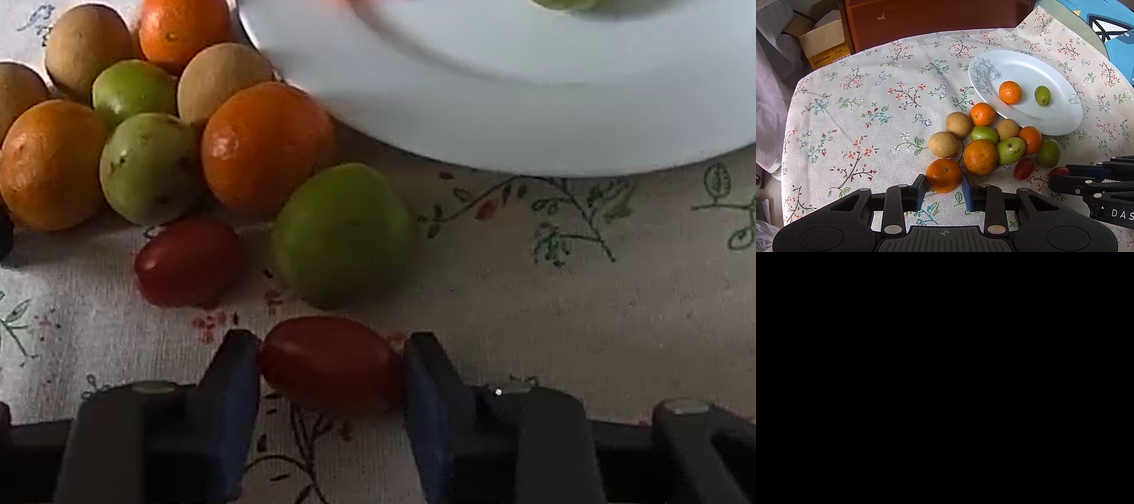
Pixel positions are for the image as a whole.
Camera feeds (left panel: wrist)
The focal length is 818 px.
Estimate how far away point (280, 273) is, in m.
0.179
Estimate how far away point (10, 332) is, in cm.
20.5
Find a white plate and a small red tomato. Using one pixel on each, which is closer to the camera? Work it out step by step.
White plate: at (557, 103), depth: about 19.5 cm
Small red tomato: at (332, 380), depth: about 14.5 cm
Comparison: 14.5 < 19.5
Closer to the camera: small red tomato
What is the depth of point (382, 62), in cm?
21.5
